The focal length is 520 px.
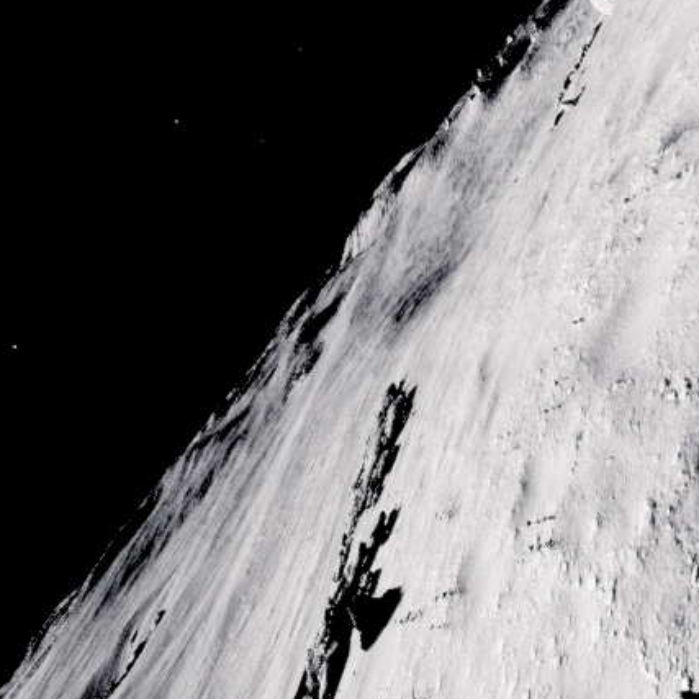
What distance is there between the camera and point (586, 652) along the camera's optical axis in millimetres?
2292

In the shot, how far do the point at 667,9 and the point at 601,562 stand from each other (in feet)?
28.9

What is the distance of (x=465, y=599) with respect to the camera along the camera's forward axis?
4.16 m

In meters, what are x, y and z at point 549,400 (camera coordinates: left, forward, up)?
(-1.68, 4.26, -0.43)

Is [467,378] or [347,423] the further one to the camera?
[347,423]

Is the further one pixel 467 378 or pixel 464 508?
pixel 467 378

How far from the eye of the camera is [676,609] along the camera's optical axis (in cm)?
187

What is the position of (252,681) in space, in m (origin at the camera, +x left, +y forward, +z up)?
(4.53, 24.72, -15.85)

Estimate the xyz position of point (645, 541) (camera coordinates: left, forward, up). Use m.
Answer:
(-1.33, 2.22, -0.86)

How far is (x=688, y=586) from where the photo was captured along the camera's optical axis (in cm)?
186

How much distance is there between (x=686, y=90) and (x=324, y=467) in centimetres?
3301

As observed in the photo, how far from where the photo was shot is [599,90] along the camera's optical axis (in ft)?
35.0

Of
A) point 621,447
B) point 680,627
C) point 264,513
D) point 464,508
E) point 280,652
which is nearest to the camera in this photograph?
point 680,627

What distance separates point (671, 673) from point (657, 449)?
1019 millimetres

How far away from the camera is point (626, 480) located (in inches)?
102

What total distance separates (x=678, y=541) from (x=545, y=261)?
559cm

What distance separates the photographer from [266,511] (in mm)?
51560

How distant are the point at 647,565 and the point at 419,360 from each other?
53.1ft

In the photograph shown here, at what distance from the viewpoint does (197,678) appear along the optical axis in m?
38.2

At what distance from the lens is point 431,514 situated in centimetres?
686

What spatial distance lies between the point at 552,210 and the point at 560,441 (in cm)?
621

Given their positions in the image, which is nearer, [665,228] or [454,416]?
[665,228]

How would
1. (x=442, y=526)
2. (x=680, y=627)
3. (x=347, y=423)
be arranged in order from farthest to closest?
1. (x=347, y=423)
2. (x=442, y=526)
3. (x=680, y=627)
